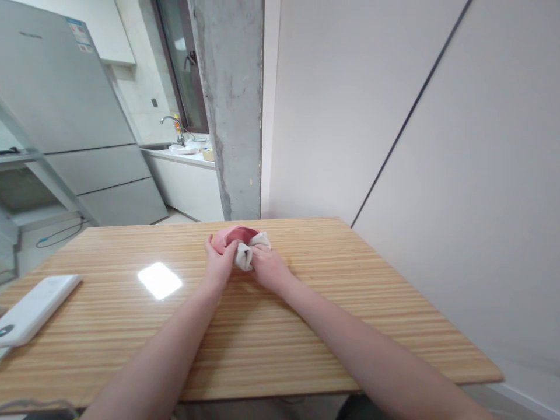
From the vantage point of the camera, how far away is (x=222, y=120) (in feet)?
2.062

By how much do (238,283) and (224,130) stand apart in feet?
2.236

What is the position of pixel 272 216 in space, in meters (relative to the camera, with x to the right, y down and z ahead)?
(-0.044, 0.042, 0.906)

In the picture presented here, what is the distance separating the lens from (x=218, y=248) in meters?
0.369

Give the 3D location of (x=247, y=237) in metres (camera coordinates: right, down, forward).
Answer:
(-0.081, 0.088, 0.437)

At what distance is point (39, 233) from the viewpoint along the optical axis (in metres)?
1.367

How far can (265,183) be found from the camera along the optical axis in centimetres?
78.1

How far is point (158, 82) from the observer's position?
147.7 cm

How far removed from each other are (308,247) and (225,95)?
0.684 meters

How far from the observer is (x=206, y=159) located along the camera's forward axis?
3.172 ft

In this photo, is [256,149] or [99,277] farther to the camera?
[256,149]

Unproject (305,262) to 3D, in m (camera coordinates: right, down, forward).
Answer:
(0.058, 0.170, 0.462)

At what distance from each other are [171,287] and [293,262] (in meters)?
0.307

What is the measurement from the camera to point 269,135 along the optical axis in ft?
2.088

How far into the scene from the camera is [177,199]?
60.01 inches

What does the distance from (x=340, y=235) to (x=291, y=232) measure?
140mm

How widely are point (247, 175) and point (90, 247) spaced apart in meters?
0.622

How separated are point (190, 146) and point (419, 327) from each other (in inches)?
57.01

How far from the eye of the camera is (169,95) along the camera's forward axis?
153.6 cm
